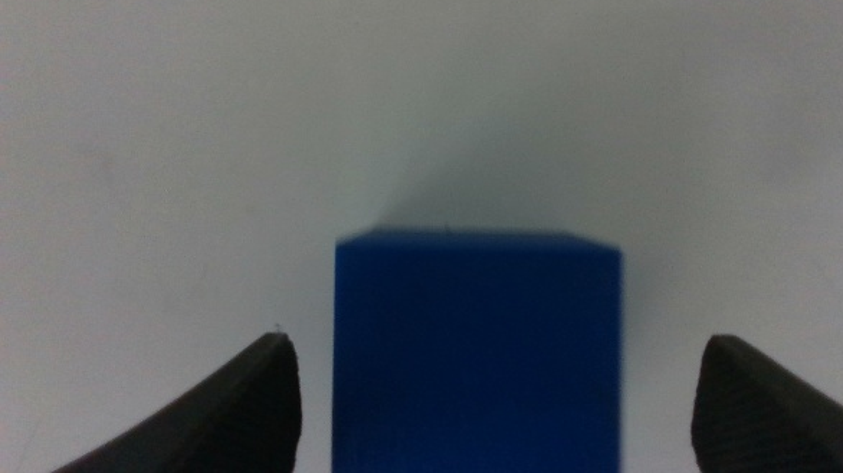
**In the end effector frame, what up/down move lines me up with the blue cube located at column 478, row 351?**
Jog 0.3 cm up.

**Could you work out how far sideways the hand must move to line up with the blue cube located at column 478, row 351?**
0.3 cm to the left, approximately.

